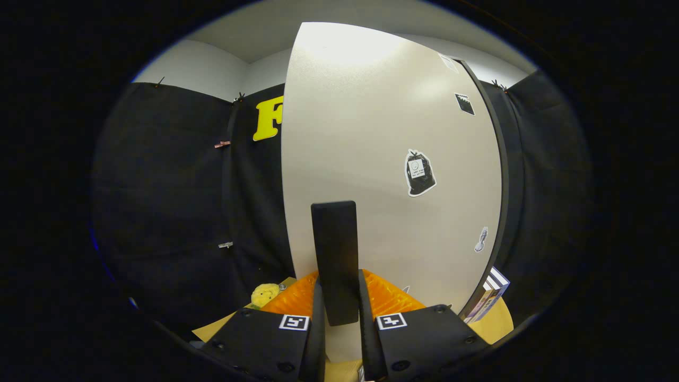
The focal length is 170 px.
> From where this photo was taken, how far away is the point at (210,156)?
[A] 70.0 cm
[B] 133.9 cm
[A] 70.0 cm
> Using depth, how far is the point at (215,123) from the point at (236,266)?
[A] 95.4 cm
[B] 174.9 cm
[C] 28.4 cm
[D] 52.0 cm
[A] 95.4 cm
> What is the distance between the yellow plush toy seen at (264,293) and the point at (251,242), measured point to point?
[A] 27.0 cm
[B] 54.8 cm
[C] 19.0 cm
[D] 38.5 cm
[D] 38.5 cm
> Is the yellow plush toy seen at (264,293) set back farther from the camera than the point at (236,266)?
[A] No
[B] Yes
[A] No
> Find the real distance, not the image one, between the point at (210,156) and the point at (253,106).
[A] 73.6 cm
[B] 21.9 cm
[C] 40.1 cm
[C] 40.1 cm
